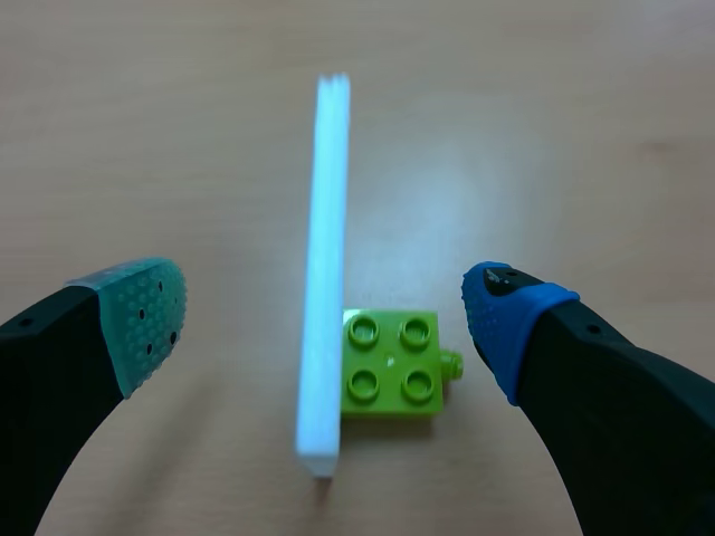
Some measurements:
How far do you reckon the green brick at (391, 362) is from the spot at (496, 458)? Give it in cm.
5 cm
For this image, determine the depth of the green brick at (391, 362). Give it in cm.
14 cm
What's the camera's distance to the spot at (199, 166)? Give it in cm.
19 cm
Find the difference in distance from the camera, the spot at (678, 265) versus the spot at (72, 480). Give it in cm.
4 cm
